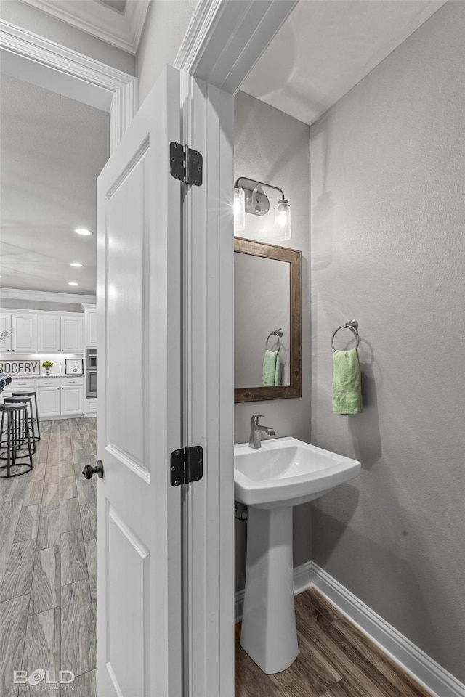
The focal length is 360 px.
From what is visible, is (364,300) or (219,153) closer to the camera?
(219,153)

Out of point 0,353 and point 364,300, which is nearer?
point 364,300

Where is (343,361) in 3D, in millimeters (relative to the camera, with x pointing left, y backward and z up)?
(-526, -1691, -64)

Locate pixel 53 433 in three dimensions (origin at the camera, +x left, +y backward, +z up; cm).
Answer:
(319, -634, -151)

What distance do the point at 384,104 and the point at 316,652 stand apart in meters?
2.46

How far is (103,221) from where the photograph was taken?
1362 mm

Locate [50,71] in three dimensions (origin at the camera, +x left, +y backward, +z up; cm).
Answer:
(68, -132, 103)

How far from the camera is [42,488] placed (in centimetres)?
365

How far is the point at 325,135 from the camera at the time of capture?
1936 millimetres

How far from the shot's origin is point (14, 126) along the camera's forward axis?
2.18m

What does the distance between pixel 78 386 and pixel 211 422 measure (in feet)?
25.1

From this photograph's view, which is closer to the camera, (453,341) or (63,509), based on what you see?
(453,341)

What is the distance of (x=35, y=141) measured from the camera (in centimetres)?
234

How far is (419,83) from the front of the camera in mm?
1460

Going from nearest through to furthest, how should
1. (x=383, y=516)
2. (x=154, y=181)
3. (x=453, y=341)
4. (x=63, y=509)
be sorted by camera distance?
1. (x=154, y=181)
2. (x=453, y=341)
3. (x=383, y=516)
4. (x=63, y=509)

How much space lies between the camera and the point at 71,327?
7.95 metres

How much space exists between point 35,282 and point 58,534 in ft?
17.6

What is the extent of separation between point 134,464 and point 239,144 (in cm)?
157

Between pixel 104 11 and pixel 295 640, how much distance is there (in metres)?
2.66

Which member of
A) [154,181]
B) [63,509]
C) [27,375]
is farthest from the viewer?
[27,375]

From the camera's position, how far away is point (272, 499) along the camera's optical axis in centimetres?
126

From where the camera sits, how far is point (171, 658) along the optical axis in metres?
0.87

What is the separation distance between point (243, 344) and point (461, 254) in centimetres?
98
